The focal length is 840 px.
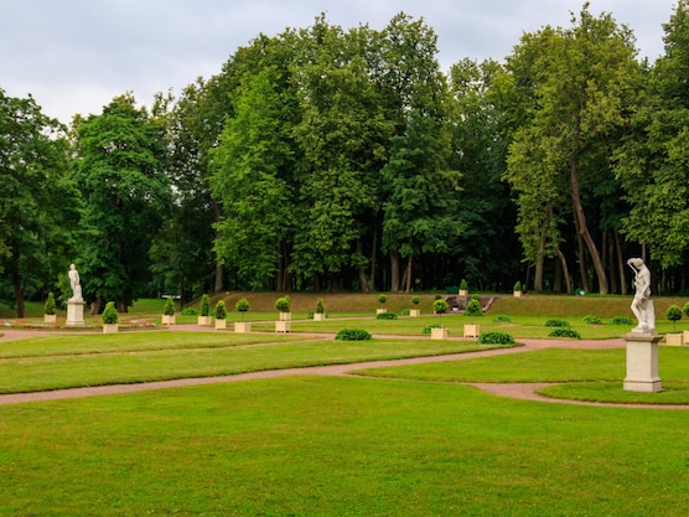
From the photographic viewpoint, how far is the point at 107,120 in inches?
2504

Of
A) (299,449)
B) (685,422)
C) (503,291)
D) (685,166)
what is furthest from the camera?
(503,291)

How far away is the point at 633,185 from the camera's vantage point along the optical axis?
55372 millimetres

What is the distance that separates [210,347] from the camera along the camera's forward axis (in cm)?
3069

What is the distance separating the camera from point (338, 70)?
62.3 m

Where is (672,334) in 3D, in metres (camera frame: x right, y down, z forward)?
(12.73, 2.94, 32.51)

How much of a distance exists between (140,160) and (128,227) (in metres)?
5.21

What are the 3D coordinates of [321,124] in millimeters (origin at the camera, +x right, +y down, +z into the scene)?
(-1712, -10007, 62900)

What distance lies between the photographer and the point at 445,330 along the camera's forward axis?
113 feet

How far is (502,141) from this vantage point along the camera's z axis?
2713 inches

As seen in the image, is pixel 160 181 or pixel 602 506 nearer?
pixel 602 506

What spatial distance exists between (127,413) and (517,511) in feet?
27.3

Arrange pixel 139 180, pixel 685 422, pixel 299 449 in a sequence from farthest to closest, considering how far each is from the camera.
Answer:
1. pixel 139 180
2. pixel 685 422
3. pixel 299 449

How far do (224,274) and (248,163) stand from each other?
1585cm

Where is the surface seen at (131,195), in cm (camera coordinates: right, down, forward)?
(-1590, -473, 6313)

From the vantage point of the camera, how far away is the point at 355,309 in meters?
60.2

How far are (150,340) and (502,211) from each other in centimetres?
4476

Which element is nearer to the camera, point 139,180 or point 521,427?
point 521,427

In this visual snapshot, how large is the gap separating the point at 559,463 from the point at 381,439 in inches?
107

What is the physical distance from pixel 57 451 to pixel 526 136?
2121 inches

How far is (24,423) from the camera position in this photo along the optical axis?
13.7 meters

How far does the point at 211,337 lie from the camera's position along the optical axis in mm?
34880

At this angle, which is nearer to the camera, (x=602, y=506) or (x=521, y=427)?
(x=602, y=506)
